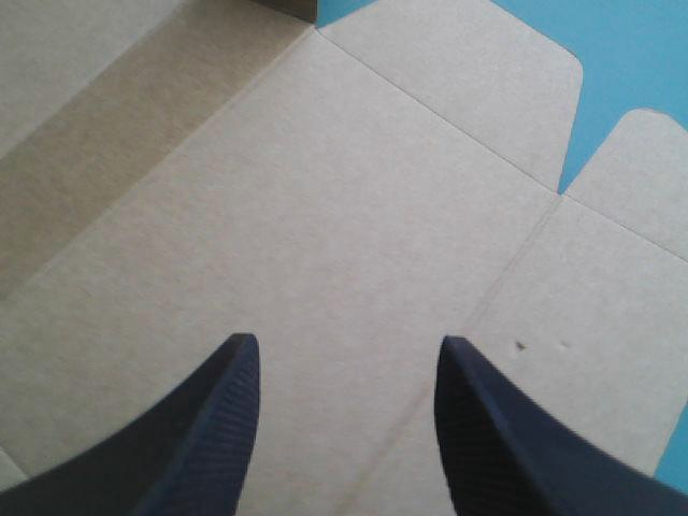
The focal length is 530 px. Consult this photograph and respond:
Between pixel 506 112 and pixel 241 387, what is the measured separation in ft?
0.903

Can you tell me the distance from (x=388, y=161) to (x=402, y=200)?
0.026 metres

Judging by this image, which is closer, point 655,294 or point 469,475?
point 469,475

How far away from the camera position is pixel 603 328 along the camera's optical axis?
0.275 metres

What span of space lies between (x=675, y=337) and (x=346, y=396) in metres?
0.174

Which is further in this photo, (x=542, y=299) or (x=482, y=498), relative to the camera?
(x=542, y=299)

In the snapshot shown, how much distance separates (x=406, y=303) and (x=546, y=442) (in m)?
0.190

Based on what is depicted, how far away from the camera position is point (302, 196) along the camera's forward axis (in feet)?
0.947

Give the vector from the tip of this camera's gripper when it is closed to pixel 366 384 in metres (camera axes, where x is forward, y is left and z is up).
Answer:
(0.127, -0.010, -0.039)

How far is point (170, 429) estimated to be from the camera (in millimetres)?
79

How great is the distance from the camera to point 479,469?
9.1 cm

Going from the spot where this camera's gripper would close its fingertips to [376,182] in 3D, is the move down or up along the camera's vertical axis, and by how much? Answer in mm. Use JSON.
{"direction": "up", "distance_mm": 61}

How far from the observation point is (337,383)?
248 millimetres

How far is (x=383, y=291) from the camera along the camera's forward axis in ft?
0.885

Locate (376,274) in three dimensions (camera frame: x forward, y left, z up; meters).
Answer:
(0.273, -0.018, -0.022)

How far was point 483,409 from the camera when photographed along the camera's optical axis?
8.9 cm

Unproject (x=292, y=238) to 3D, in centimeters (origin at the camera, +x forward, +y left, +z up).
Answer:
(27.8, 2.6, -0.3)

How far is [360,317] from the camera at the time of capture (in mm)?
263

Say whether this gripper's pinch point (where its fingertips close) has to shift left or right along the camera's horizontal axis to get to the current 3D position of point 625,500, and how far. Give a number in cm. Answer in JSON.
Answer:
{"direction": "right", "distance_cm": 3.2}

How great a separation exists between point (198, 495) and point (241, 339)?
0.135ft

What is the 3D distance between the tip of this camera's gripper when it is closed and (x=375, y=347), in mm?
138

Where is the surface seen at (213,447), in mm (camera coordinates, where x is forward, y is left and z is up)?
(85, 21, -34)

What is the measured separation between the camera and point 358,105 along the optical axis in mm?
318

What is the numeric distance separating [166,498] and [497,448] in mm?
48
